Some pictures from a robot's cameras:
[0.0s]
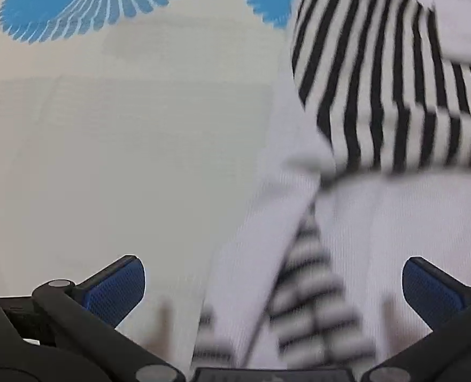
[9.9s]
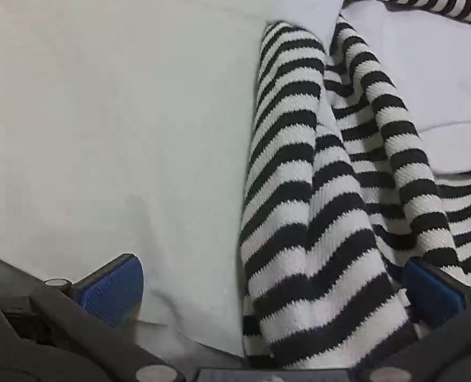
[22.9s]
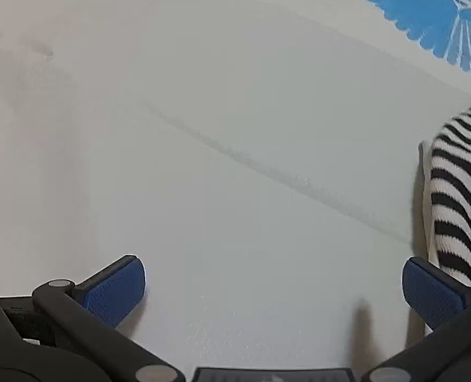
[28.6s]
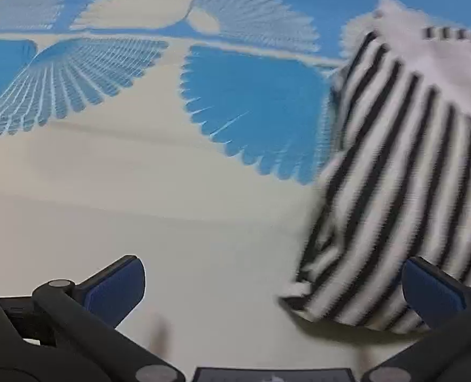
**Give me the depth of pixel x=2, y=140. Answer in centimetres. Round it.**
29 centimeters.

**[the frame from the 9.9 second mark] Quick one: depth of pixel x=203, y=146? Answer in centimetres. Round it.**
20 centimeters.

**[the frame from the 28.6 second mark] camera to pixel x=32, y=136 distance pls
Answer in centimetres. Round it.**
30 centimeters.

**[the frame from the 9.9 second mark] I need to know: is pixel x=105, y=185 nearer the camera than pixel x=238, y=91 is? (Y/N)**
Y.

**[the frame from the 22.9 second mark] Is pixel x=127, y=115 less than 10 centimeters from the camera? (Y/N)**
N.

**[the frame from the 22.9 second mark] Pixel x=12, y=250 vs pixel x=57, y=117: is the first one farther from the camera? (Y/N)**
N.

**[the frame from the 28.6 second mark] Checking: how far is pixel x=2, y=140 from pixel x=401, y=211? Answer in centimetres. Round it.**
31 centimeters.

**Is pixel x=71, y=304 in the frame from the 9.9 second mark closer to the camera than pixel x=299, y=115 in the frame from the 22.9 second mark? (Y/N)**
Y.

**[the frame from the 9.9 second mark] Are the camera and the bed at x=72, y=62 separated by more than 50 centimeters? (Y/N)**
N.

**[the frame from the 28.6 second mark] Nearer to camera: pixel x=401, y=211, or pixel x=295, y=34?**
Pixel x=401, y=211.

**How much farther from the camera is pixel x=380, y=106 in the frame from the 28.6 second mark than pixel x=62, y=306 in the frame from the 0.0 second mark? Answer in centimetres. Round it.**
14 centimeters.

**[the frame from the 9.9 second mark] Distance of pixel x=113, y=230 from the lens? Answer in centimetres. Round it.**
17 centimeters.

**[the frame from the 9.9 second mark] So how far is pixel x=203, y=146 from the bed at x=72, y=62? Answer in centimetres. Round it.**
10 centimeters.

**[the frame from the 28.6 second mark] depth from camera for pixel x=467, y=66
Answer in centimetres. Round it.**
26 centimeters.

